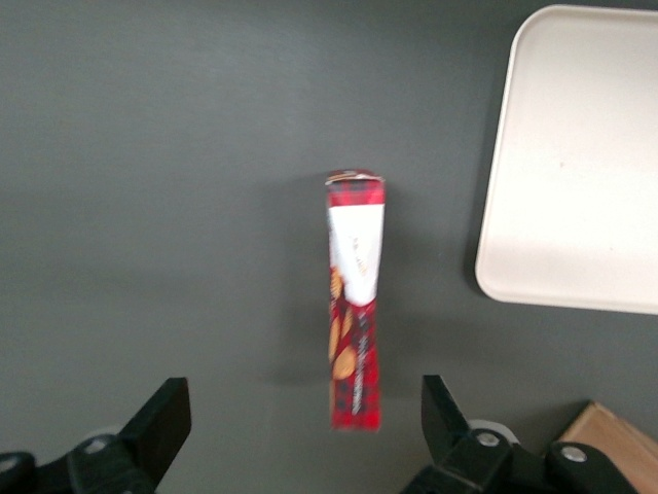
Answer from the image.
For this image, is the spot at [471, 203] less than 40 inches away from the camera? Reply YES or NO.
YES
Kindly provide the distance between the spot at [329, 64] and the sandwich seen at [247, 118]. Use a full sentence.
The camera can't see the sandwich from here.
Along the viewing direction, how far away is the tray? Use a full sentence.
The image puts the tray at a depth of 14.7 inches.
